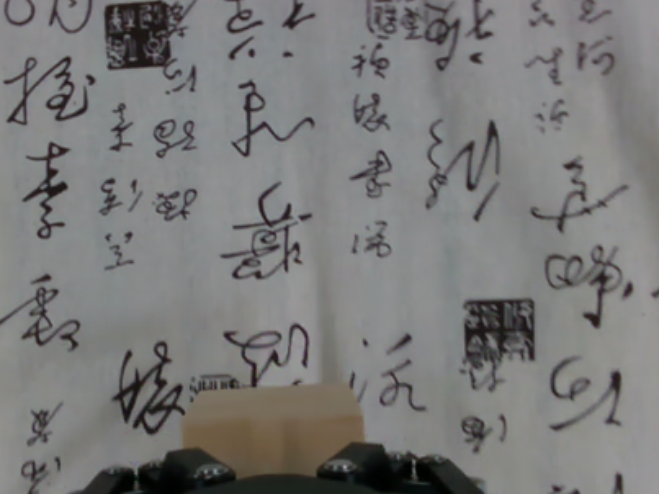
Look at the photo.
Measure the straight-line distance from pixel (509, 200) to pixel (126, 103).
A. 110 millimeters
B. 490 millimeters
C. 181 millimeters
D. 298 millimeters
C. 181 millimeters
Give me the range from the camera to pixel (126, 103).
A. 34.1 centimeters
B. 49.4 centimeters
A. 34.1 centimeters
